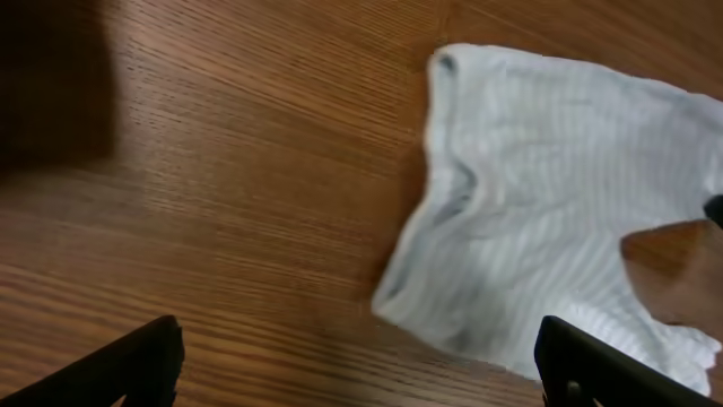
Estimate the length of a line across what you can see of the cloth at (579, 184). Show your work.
Physical size ≈ 22.6 cm
Edge pixels: (533, 377), (607, 68)
Size in pixels = √((607 − 533)² + (377 − 68)²) = 318 px
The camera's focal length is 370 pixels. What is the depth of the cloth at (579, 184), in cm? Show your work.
Distance from the camera = focal length × physical size / size in pixels = 370 × 22.6 / 318 = 26.3 cm
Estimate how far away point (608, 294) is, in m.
0.270
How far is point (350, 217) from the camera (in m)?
0.218
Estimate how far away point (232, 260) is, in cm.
20.3
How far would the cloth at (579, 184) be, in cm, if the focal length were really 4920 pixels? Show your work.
Distance from the camera = focal length × physical size / size in pixels = 4920 × 22.6 / 318 = 349.7 cm
